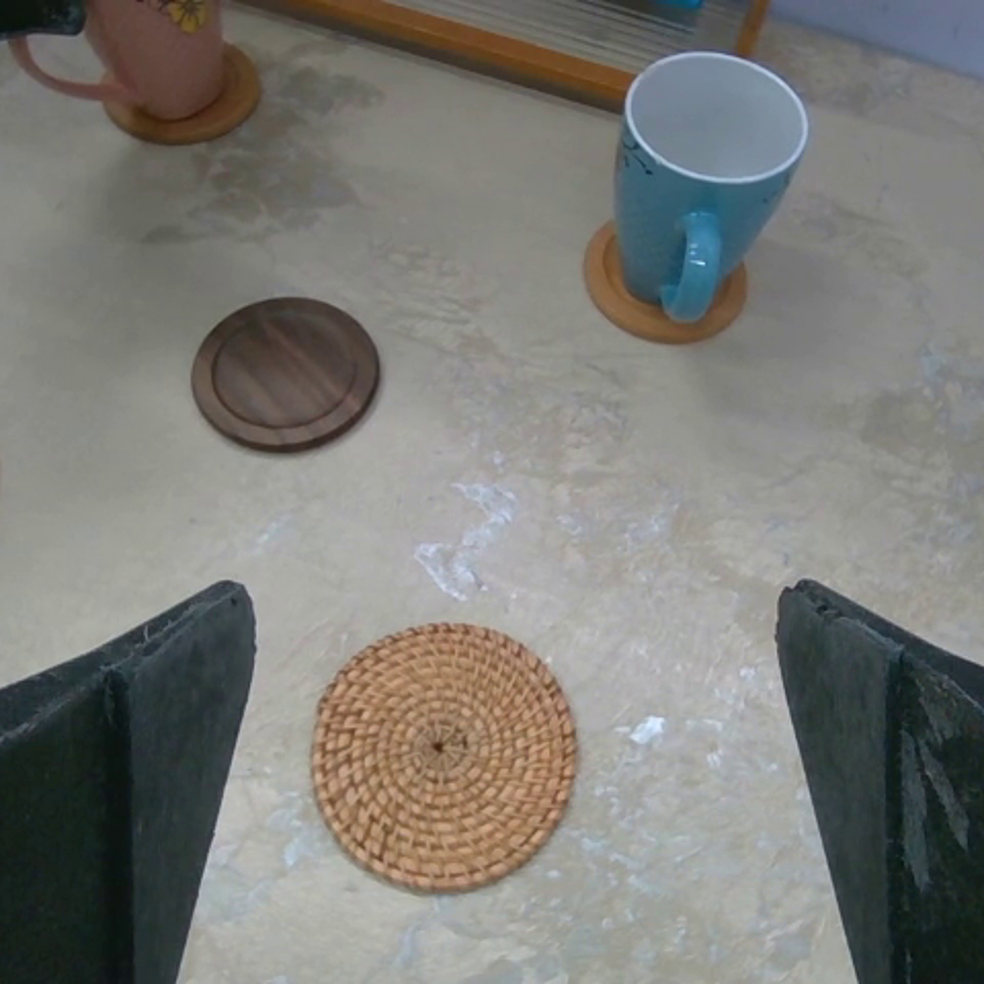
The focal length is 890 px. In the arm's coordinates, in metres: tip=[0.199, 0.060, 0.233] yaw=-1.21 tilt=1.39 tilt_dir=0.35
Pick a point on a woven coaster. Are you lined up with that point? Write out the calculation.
Woven coaster: at (445, 726)
Where the gripper would land, going straight down: (490, 817)
Offset right in the picture ≈ -0.019 m
Offset up in the picture ≈ 0.035 m
Picture right, in the arm's axes = (cos(yaw), sin(yaw)) = (cos(-1.21), sin(-1.21)) = (0.353, -0.936)
Picture up, in the arm's axes = (-sin(yaw), cos(yaw)) = (0.936, 0.353)
Move = offset right × picture right + offset up × picture up = -0.019 × (0.353, -0.936) + 0.035 × (0.936, 0.353) = (0.026, 0.030) m
New position = tip + move = (0.199, 0.060) + (0.026, 0.030) = (0.225, 0.090) m
Length of the move = √(0.026² + 0.030²) = 0.040 m
Lined up (within 0.02 m)? 0.040 ≥ 0.02, so no
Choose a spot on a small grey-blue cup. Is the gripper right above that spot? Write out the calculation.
Small grey-blue cup: at (716, 121)
Where the gripper would land, going straight down: (490, 817)
Offset right in the picture ≈ 0.101 m
Offset up in the picture ≈ 0.303 m
Picture right, in the arm's axes = (cos(yaw), sin(yaw)) = (cos(-1.21), sin(-1.21)) = (0.353, -0.936)
Picture up, in the arm's axes = (-sin(yaw), cos(yaw)) = (0.936, 0.353)
Move = offset right × picture right + offset up × picture up = 0.101 × (0.353, -0.936) + 0.303 × (0.936, 0.353) = (0.319, 0.012) m
New position = tip + move = (0.199, 0.060) + (0.319, 0.012) = (0.518, 0.072) m
Length of the move = √(0.319² + 0.012²) = 0.319 m
Lined up (within 0.02 m)? 0.319 ≥ 0.02, so no
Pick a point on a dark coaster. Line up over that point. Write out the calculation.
Dark coaster: at (288, 363)
Where the gripper would land, going straight down: (490, 817)
Offset right in the picture ≈ -0.103 m
Offset up in the picture ≈ 0.211 m
Picture right, in the arm's axes = (cos(yaw), sin(yaw)) = (cos(-1.21), sin(-1.21)) = (0.353, -0.936)
Picture up, in the arm's axes = (-sin(yaw), cos(yaw)) = (0.936, 0.353)
Move = offset right × picture right + offset up × picture up = -0.103 × (0.353, -0.936) + 0.211 × (0.936, 0.353) = (0.161, 0.171) m
New position = tip + move = (0.199, 0.060) + (0.161, 0.171) = (0.360, 0.231) m
Length of the move = √(0.161² + 0.171²) = 0.235 m
Lined up before the move (within 0.02 m)? 0.235 ≥ 0.02, so no
